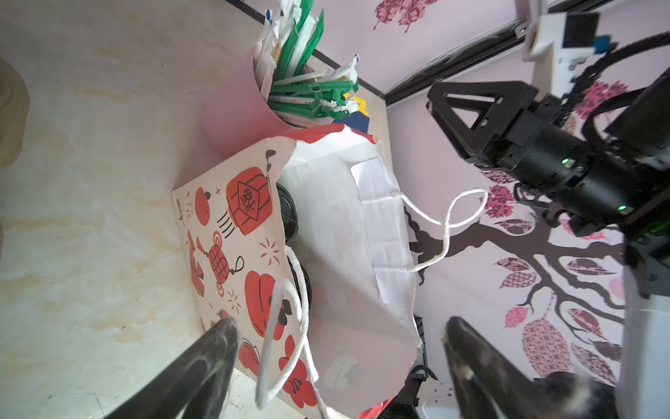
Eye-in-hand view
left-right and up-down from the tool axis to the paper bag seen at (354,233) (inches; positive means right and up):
[0.9, -2.9]
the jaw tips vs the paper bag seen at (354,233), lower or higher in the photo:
lower
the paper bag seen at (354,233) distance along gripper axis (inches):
6.9
